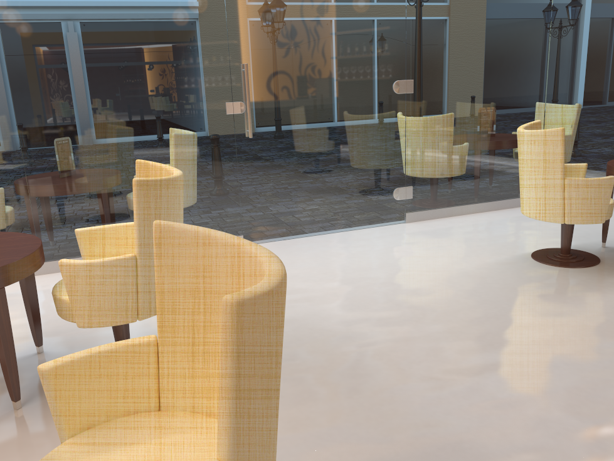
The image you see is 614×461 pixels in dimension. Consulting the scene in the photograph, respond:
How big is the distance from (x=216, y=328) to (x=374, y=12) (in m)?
4.07

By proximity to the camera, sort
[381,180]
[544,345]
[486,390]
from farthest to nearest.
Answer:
[381,180] → [544,345] → [486,390]

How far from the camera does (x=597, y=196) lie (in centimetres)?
378

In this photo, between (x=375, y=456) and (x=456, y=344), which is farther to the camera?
(x=456, y=344)

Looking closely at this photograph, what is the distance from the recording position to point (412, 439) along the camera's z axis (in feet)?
7.21

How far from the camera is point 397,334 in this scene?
122 inches

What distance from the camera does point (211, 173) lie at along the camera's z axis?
470cm

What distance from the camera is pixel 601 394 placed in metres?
2.46

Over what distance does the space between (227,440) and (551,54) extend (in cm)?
570

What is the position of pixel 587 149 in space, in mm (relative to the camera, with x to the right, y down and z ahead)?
(3053, -881, 6088)

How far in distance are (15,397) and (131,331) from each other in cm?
85

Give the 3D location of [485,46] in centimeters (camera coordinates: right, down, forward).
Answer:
(170, -176, 535)

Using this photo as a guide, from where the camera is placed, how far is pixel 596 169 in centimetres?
620

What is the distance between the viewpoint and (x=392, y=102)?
16.9ft

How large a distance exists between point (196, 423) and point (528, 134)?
10.6ft

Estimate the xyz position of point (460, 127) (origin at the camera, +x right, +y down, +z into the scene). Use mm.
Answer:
(1503, -1006, 5458)

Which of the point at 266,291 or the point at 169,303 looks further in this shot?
the point at 169,303

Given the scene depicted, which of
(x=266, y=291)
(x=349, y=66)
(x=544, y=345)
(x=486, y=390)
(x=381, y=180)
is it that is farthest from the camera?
(x=381, y=180)

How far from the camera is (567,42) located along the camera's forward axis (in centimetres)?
568

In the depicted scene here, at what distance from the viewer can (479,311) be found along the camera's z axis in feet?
11.0

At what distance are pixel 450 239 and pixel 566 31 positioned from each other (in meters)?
2.61

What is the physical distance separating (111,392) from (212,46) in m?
3.47

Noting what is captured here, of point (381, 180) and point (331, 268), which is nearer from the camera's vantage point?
point (331, 268)
